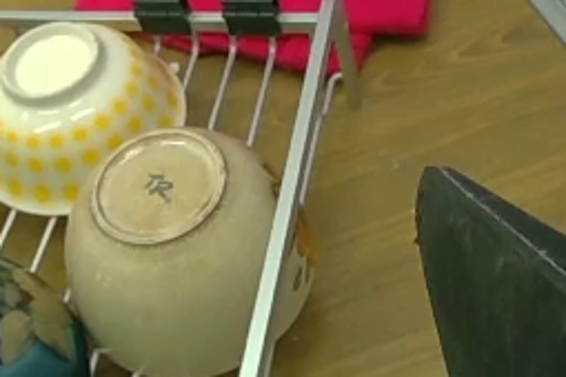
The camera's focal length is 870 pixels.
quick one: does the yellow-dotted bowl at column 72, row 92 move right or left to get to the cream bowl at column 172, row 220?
right
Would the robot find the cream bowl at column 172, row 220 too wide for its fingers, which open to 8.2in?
no
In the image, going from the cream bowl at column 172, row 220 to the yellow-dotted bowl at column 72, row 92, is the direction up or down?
up
